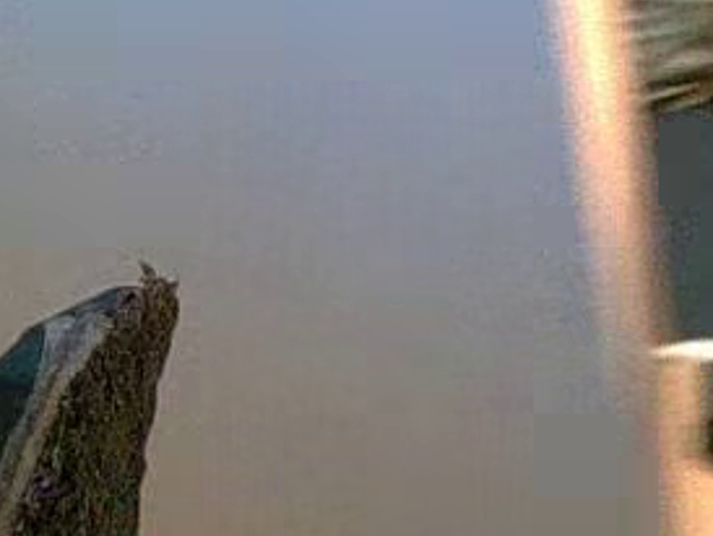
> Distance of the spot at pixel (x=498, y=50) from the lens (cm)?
31 centimeters
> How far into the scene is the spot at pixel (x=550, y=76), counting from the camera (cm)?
30 centimeters
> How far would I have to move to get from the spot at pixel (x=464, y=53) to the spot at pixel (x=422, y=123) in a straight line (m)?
0.03 meters
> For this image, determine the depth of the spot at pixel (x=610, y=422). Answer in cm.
36 centimeters
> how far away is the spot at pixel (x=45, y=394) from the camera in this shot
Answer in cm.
9 centimeters
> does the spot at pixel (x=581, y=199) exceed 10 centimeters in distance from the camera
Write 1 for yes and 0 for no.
1
